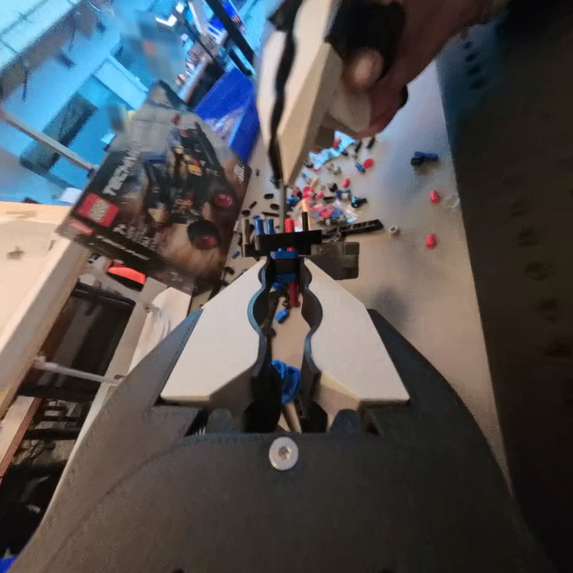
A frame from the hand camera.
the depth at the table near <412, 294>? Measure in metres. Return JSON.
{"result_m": 0.179}
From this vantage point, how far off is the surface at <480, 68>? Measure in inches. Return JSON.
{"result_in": 8.0}
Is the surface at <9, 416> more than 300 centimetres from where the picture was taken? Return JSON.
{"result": false}
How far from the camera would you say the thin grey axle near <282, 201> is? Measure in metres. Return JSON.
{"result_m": 0.146}
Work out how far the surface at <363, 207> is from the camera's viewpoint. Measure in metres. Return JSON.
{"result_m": 0.248}
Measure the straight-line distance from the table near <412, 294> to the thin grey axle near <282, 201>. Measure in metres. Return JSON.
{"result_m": 0.117}
